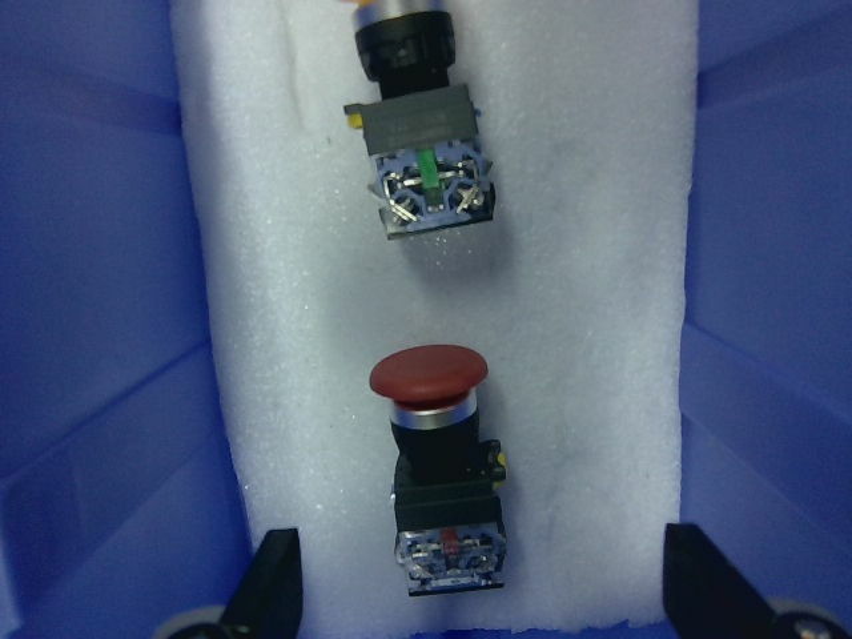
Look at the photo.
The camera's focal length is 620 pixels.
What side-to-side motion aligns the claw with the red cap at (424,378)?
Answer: 1.4 centimeters to the left
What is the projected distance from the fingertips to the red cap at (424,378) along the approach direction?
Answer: 3.5 centimeters
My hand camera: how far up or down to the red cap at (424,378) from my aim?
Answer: 3.6 centimeters up
